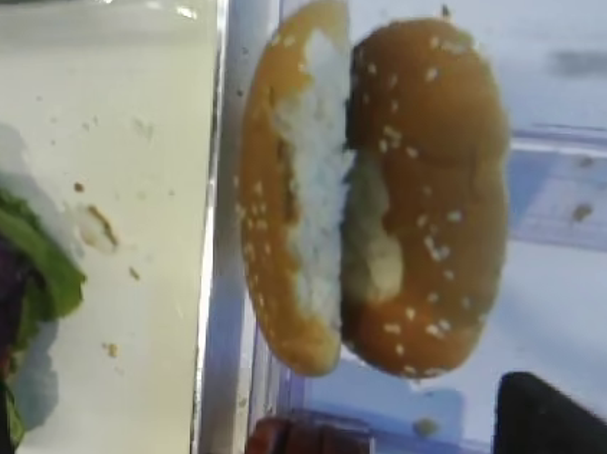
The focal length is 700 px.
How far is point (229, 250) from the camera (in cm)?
24.7
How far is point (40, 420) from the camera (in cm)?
28.5
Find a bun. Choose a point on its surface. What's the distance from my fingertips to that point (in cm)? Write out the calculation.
Where the fingertips would meet: at (251, 425), depth ≈ 11.9 cm
Bun: at (429, 134), depth ≈ 14.9 cm
Forward = object depth - fingertip depth = 14.9 - 11.9 = 3.0 cm
Right of the fingertips ≈ 3.8 cm
Down from the fingertips ≈ -5.4 cm
Straight-line distance = √(forward² + right² + down²) = √(3.0² + 3.8² + (-5.4)²) = 7.3 cm
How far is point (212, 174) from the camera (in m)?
0.243
